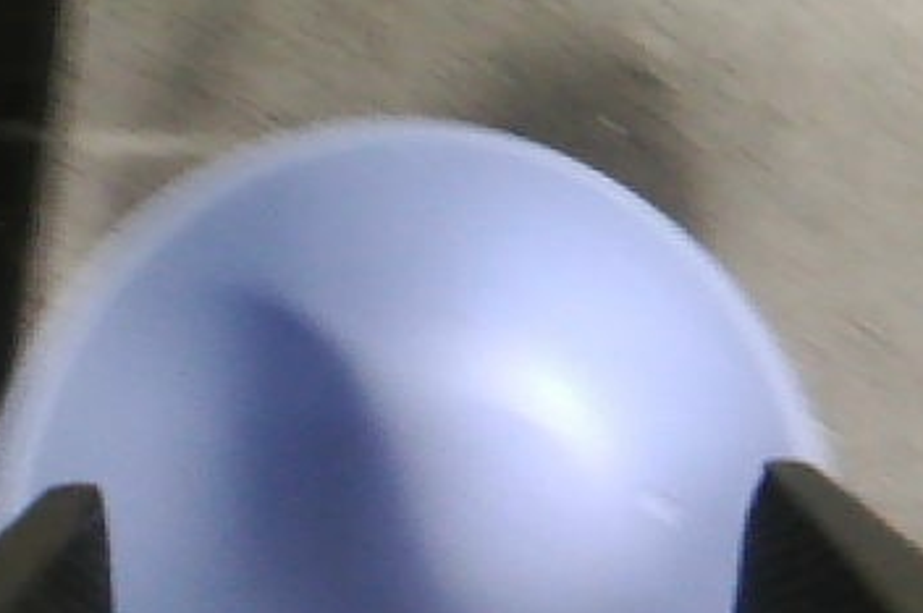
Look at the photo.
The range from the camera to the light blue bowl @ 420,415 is 287 mm.
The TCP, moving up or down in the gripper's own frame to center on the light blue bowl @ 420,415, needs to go 71 mm down.
